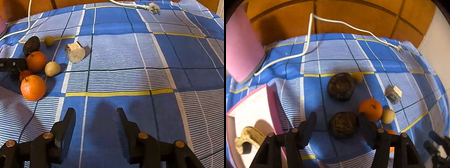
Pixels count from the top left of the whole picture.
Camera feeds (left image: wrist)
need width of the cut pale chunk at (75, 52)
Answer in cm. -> 3.2 cm
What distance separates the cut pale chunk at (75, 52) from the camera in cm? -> 21.3 cm
